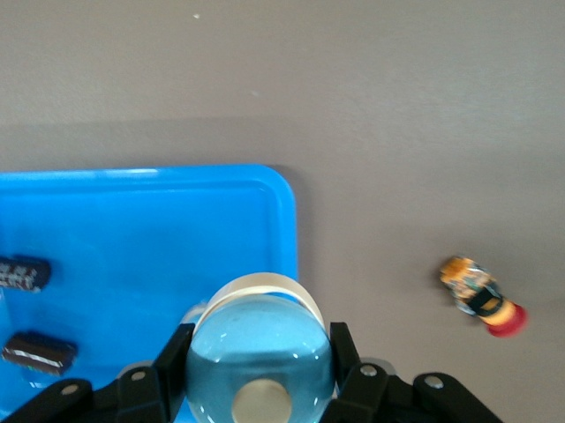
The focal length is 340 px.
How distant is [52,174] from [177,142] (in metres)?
0.112

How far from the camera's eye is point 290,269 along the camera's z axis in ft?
1.014

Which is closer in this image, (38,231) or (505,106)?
(505,106)

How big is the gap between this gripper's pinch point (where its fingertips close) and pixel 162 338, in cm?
24.2

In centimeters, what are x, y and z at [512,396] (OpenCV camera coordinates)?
(24.4, 19.7, 36.2)

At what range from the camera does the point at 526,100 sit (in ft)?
0.983

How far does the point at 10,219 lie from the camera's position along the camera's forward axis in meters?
0.340

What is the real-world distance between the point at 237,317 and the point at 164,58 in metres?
0.268

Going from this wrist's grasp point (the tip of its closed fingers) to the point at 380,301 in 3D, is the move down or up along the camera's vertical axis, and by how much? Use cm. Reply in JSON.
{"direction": "down", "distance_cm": 3.1}

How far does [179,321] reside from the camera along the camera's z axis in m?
0.355

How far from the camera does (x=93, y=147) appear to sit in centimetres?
32.4

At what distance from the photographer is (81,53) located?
0.306 m

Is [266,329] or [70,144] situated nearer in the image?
[266,329]

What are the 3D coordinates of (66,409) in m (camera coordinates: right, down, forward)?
(-0.061, 0.055, 0.095)

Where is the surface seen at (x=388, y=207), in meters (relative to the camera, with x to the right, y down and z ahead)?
(0.099, -0.005, 0.325)

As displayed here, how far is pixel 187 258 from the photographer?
0.339 meters

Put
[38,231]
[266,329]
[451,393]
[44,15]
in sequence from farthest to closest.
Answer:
1. [38,231]
2. [44,15]
3. [266,329]
4. [451,393]

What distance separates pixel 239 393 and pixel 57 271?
32.5 centimetres

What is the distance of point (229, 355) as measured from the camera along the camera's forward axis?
0.118m

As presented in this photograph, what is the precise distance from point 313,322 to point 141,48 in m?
0.292

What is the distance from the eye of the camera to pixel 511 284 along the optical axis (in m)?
0.336

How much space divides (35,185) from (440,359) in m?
0.430

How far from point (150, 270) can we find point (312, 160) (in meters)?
0.195

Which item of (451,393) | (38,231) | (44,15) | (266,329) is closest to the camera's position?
(451,393)

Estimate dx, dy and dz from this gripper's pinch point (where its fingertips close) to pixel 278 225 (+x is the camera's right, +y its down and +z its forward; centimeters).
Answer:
(0.6, -4.9, 13.9)

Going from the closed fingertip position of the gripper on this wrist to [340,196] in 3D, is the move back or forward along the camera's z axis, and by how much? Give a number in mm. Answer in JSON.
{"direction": "forward", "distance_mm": 161}

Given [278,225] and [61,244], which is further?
[61,244]
